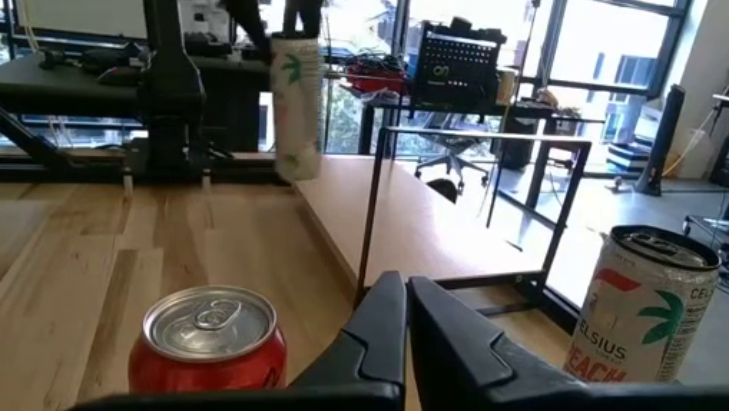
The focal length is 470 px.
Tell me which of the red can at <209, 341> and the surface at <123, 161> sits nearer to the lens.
the red can at <209, 341>
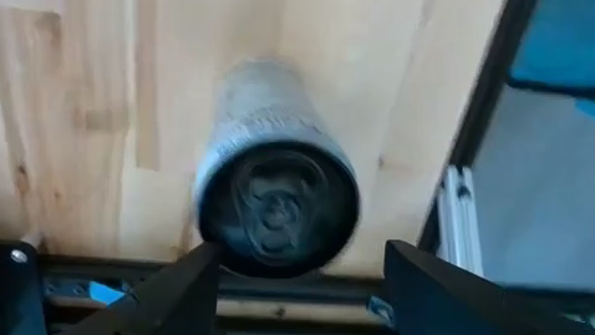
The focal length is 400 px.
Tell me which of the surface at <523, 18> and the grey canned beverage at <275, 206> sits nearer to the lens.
the grey canned beverage at <275, 206>
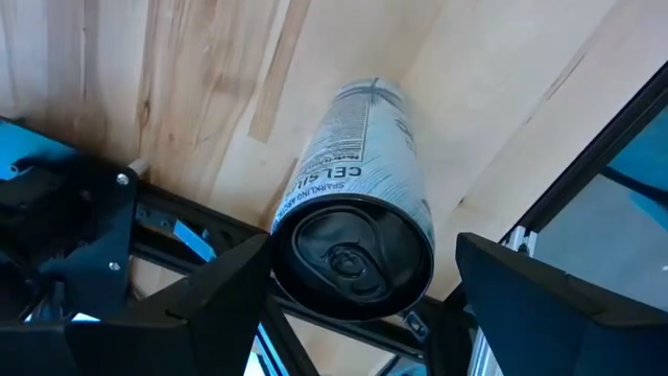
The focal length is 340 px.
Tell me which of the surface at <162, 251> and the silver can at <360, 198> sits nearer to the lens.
the silver can at <360, 198>
